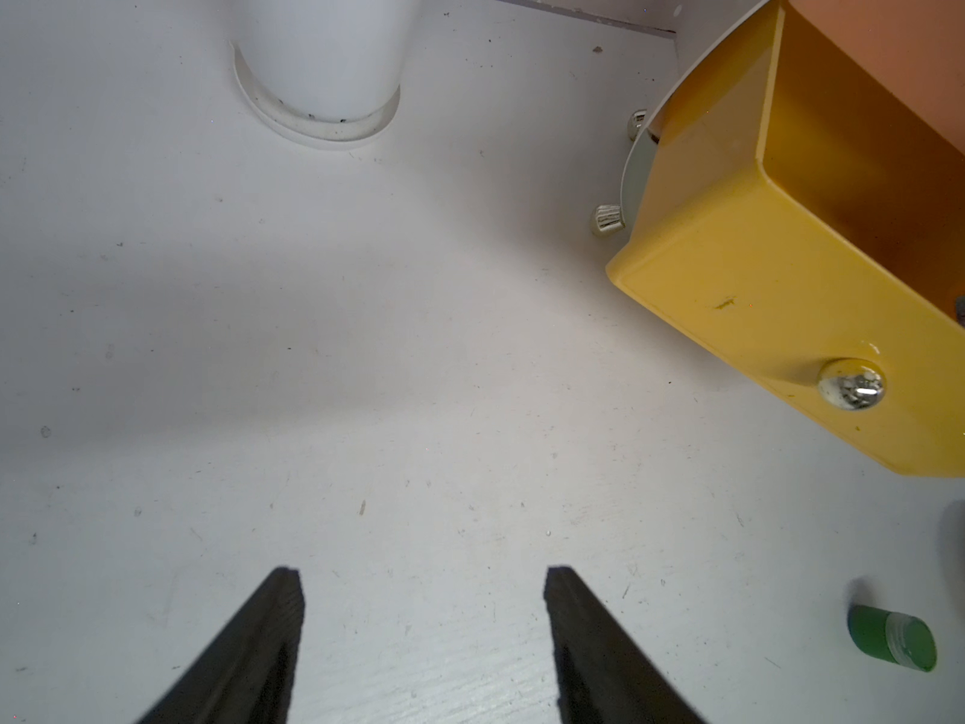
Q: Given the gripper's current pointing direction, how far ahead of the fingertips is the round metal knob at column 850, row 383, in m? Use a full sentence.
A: The forward distance from the fingertips along the approach axis to the round metal knob at column 850, row 383 is 0.095 meters.
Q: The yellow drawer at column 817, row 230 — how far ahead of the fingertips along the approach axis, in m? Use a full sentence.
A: Ignoring sideways offset, the yellow drawer at column 817, row 230 is ahead of the fingertips along the gripper's pointing direction by 0.094 meters.
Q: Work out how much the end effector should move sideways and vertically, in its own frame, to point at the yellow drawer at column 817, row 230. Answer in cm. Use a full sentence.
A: To line the gripper up with the yellow drawer at column 817, row 230 in its own frame, it should move 14.8 centimeters to the right and 5.8 centimeters up.
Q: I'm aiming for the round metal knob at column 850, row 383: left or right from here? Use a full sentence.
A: To line up with the round metal knob at column 850, row 383, the gripper must shift right.
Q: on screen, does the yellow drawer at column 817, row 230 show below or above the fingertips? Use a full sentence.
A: The yellow drawer at column 817, row 230 appears above the fingertips in the shot.
